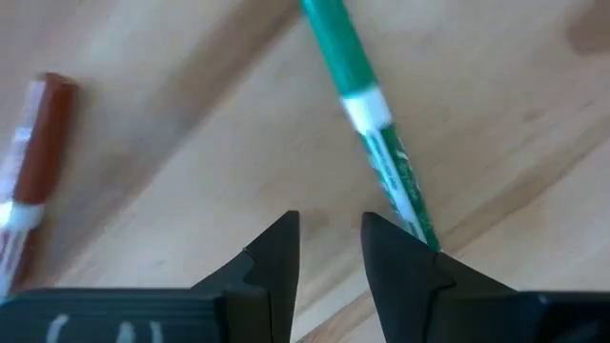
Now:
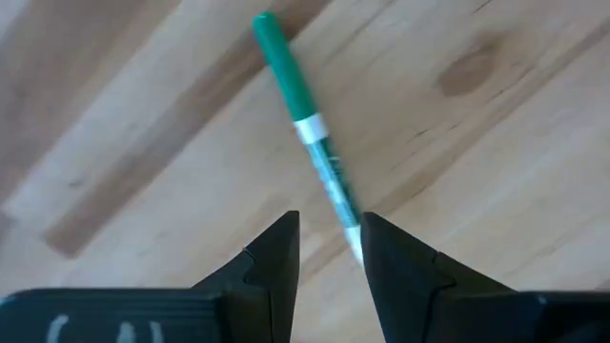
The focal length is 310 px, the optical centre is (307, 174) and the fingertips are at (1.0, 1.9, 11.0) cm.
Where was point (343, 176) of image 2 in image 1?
[413, 183]
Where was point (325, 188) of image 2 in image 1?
[385, 198]
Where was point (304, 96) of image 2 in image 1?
[356, 59]
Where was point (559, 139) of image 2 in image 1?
out of view
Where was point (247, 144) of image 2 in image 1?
[274, 132]
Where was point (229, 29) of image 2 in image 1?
out of view
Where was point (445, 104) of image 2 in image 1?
[578, 66]
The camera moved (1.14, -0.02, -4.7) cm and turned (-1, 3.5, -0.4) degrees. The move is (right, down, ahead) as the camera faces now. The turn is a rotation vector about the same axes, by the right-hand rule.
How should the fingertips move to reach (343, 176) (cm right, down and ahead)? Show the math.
Same point in image 1: (413, 183)
Lens distortion: small
With the camera's turn undone = (413, 183) rotated by (1, -3.5, 0.4) degrees = (392, 178)
Disparity in x = 392 - 343 = 49 px
Pixels from centre = 392 - 307 = 85 px
Depth = (focal length * move right - pixels from centre * move ahead) / disparity = (310 * 1.14 - 85 * (-4.7)) / 49 = (353.4 - (-399.5)) / 49 = 752.9 / 49 = 15.4 cm
Right of the camera = (x - centre x) * depth / focal length = (343 - 307) * 15.4 / 310 = 1.8 cm
Down from the camera = (y - centre y) * depth / focal length = (176 - 174) * 15.4 / 310 = 0.1 cm
From the fingertips = (right, down, depth) - fingertips = (1.8, 0.1, 15.4) - (1.0, 1.9, 11.0) = (0.8, -1.8, 4.4) cm
Is that point where the fingertips would close? no
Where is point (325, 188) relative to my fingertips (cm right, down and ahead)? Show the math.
Same point in image 1: (385, 198)
Lens distortion: small
With the camera's turn undone = (385, 198) rotated by (1, -3.5, 0.4) degrees = (365, 193)
Disparity in x = 365 - 325 = 40 px
Pixels from centre = 365 - 307 = 58 px
Depth = (focal length * move right - pixels from centre * move ahead) / disparity = (310 * 1.14 - 58 * (-4.7)) / 40 = (353.4 - (-272.6)) / 40 = 626 / 40 = 15.7 cm
Right of the camera = (x - centre x) * depth / focal length = (325 - 307) * 15.7 / 310 = 0.9 cm
Down from the camera = (y - centre y) * depth / focal length = (188 - 174) * 15.7 / 310 = 0.7 cm
From the fingertips = (right, down, depth) - fingertips = (0.9, 0.7, 15.7) - (1.0, 1.9, 11.0) = (-0.1, -1.2, 4.7) cm
Is that point where the fingertips would close? no
